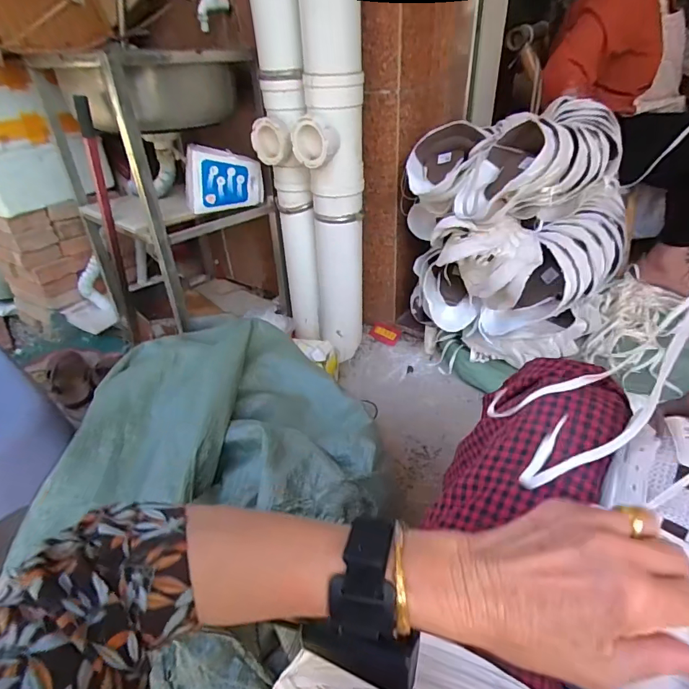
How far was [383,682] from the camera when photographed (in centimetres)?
24.9

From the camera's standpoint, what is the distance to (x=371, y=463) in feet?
2.042

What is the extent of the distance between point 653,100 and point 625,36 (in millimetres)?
181

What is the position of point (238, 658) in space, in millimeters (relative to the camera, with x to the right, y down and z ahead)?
(-114, 338, 465)

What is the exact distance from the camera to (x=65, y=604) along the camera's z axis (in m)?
0.208

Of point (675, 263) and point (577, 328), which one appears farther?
point (675, 263)

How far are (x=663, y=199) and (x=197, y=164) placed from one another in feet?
3.995

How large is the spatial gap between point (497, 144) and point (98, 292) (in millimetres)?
1135

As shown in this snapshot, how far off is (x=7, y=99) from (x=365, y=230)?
95.8 centimetres

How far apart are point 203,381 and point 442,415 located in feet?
1.658

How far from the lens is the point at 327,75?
2.604ft

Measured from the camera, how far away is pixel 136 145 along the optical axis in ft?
2.806

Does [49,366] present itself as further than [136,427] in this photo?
Yes

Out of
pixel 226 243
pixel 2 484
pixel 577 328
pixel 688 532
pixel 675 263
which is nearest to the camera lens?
pixel 688 532

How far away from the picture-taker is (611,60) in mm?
1039

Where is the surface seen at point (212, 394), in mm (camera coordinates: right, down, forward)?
(-218, 82, 711)

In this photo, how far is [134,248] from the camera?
4.532 ft

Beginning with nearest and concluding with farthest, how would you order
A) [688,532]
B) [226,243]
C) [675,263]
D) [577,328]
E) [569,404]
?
[688,532]
[569,404]
[577,328]
[675,263]
[226,243]

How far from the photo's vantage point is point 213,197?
101.8 cm

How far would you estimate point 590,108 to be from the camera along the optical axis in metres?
0.883

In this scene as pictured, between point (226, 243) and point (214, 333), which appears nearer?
point (214, 333)

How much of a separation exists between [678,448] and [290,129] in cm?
83.9

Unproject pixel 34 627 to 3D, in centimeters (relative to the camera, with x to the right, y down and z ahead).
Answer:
(-14.3, 13.0, 19.9)
